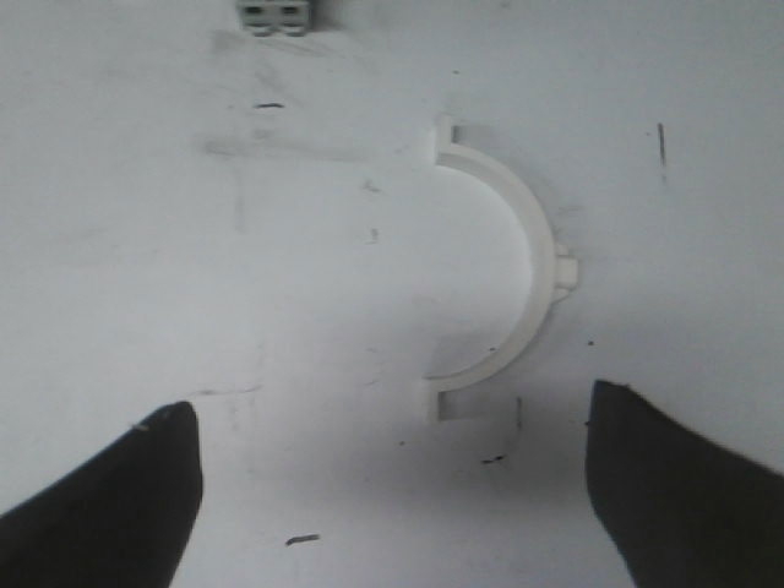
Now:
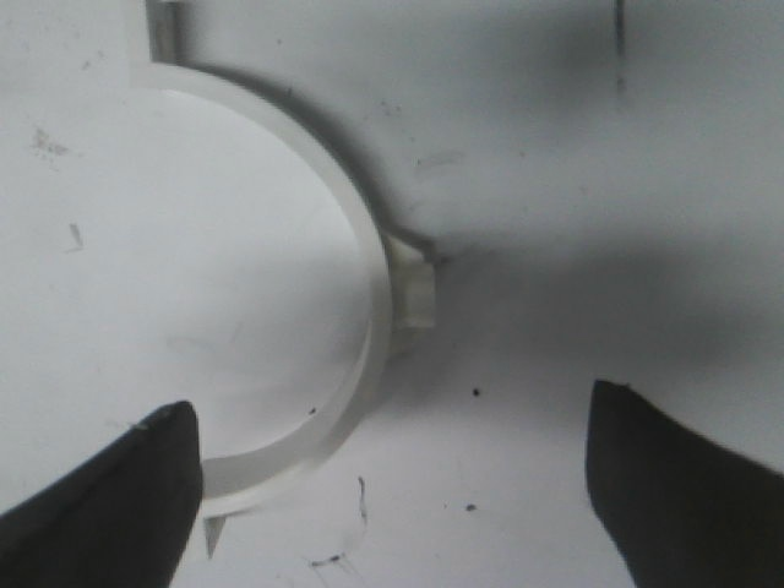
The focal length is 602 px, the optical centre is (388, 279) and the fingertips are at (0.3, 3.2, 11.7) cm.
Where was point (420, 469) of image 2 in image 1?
[556, 393]
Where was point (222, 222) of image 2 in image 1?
[455, 235]
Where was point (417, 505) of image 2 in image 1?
[553, 419]
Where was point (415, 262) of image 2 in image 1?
[566, 255]
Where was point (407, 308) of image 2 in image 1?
[561, 278]
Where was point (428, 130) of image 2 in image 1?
[564, 193]
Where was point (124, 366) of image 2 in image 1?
[385, 313]
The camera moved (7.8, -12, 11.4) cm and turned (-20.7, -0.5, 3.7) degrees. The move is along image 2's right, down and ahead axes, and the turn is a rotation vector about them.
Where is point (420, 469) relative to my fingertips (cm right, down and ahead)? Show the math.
Same point in image 1: (556, 393)
Lens distortion: small
Corrected for the turn = (556, 393) rotated by (20.7, 0.5, -3.7) degrees = (562, 162)
Disparity in y = 162 - 469 = -307 px
Pixels from centre = 162 - 279 = -117 px
Depth = (focal length * move down - pixels from centre * move ahead) / disparity = (602 * (-12) - (-117) * 11.4) / (-307) = (-7224 - (-1333.8)) / (-307) = -5890.2 / (-307) = 19.2 cm
Right of the camera = (x - centre x) * depth / focal length = (420 - 388) * 19.2 / 602 = 1.0 cm
Down from the camera = (y - centre y) * depth / focal length = (469 - 279) * 19.2 / 602 = 6.1 cm
From the fingertips = (right, down, depth) - fingertips = (1.0, 6.1, 19.2) - (0.3, 3.2, 11.7) = (0.7, 2.9, 7.5) cm
Between the fingers? no
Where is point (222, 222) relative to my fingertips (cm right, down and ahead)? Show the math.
Same point in image 1: (455, 235)
Lens distortion: small
Corrected for the turn = (455, 235) rotated by (20.7, 0.5, -3.7) degrees = (457, -5)
Disparity in x = 457 - 222 = 235 px
Pixels from centre = 457 - 388 = 69 px
Depth = (focal length * move right - pixels from centre * move ahead) / disparity = (602 * 7.8 - 69 * 11.4) / 235 = (4695.6 - 786.6) / 235 = 3909 / 235 = 16.6 cm
Right of the camera = (x - centre x) * depth / focal length = (222 - 388) * 16.6 / 602 = -4.6 cm
Down from the camera = (y - centre y) * depth / focal length = (222 - 279) * 16.6 / 602 = -1.6 cm
From the fingertips = (right, down, depth) - fingertips = (-4.6, -1.6, 16.6) - (0.3, 3.2, 11.7) = (-4.9, -4.8, 4.9) cm
Between the fingers? no
